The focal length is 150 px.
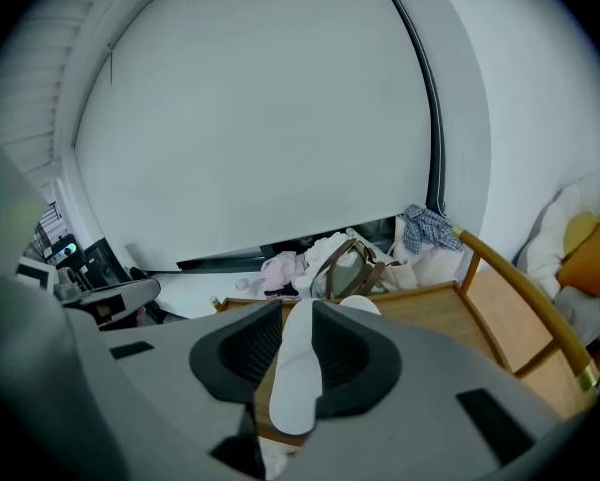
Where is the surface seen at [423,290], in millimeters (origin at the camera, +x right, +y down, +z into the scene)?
(283, 119, 286)

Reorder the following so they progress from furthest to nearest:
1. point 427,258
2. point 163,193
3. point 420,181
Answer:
point 163,193, point 420,181, point 427,258

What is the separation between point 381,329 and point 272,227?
68.0cm

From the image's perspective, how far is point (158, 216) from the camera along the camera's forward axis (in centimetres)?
72.6

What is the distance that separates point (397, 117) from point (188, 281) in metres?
1.682

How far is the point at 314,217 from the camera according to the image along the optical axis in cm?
67.7

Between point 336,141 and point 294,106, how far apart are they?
20.1 centimetres

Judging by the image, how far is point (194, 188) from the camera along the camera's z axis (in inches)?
24.44

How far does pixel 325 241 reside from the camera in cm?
66.7

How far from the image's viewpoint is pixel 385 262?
1.503ft

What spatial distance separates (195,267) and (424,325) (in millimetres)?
1456

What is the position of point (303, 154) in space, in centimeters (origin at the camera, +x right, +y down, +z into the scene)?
(1.4, -33.0, 52.6)

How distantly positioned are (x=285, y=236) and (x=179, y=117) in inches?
30.19

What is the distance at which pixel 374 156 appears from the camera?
0.509 meters

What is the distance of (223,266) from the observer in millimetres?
1061

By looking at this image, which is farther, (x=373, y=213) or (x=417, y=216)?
(x=373, y=213)

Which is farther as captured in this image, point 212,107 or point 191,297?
point 191,297

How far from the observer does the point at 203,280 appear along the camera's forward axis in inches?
41.57

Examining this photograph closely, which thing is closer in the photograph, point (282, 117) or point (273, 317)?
point (273, 317)

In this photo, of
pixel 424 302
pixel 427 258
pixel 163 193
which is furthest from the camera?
pixel 163 193

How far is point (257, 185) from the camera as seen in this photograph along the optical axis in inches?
23.79

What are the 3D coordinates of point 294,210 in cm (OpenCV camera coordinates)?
(-2.5, -13.4, 66.2)

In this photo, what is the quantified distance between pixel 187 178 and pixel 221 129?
0.297 meters
